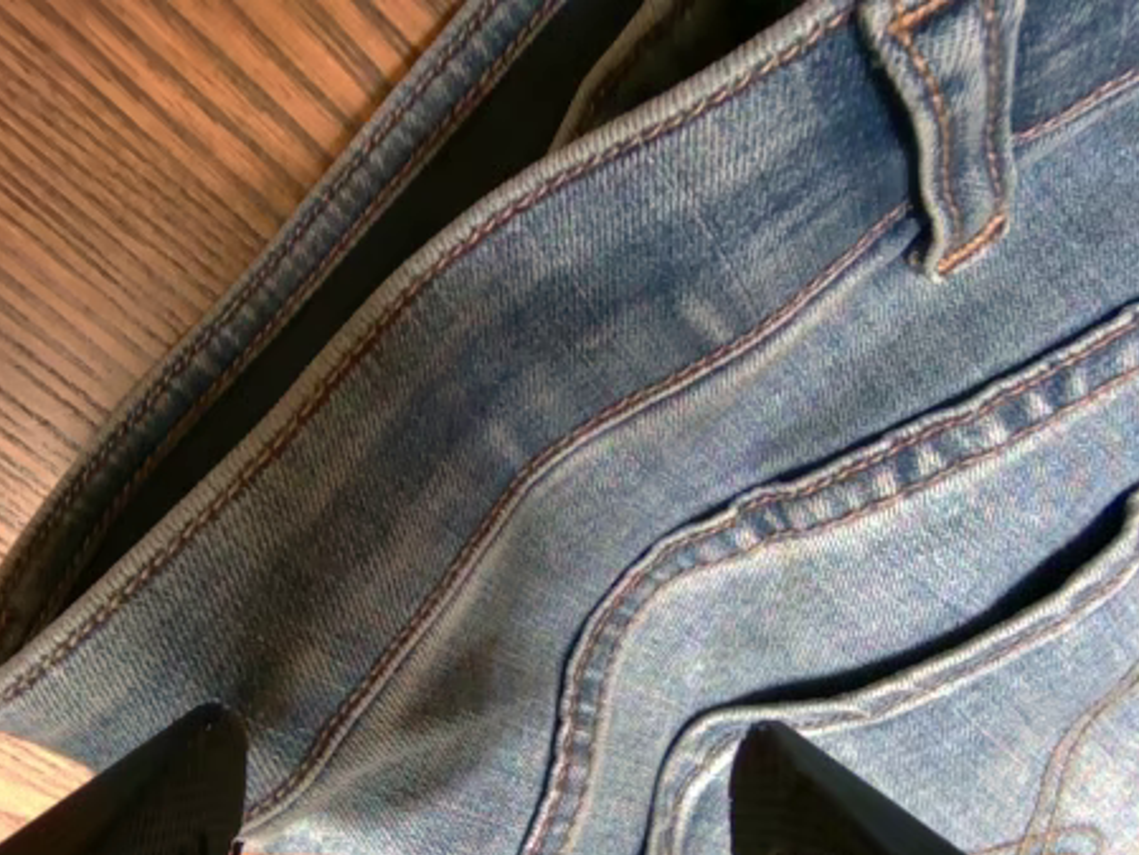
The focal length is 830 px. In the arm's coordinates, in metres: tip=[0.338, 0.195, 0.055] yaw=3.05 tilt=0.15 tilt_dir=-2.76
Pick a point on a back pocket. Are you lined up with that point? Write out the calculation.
Back pocket: at (1069, 739)
Where the gripper would land: (464, 627)
Gap right in the image: about 0.120 m
Gap up in the image: about -0.043 m
Image right, in the arm's axes = (cos(yaw), sin(yaw)) = (cos(3.05), sin(3.05)) = (-0.996, 0.091)
Image up, in the arm's axes = (-sin(yaw), cos(yaw)) = (-0.091, -0.996)
Move = gap right * image right + gap up * image up = 0.120 * (-0.996, 0.091) + (-0.043) * (-0.091, -0.996) = (-0.116, 0.054) m
New position = tip + move = (0.338, 0.195) + (-0.116, 0.054) = (0.222, 0.249) m
Distance to move = sqrt((-0.116)^2 + 0.054^2) = 0.128 m
Lined up (within 0.02 m)? 0.128 >= 0.02, so no
